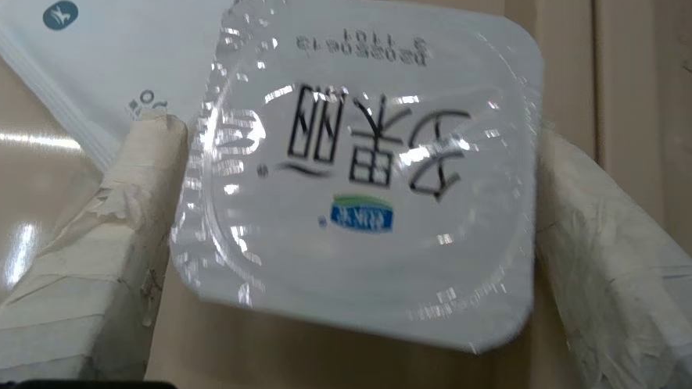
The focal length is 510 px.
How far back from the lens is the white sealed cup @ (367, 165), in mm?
95 mm.
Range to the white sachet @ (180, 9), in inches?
6.5 in.
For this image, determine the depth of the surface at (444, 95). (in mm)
101 mm.
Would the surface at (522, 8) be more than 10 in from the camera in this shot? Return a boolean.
False
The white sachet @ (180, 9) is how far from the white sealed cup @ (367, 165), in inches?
4.3 in.
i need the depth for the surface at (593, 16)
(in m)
0.146 m.
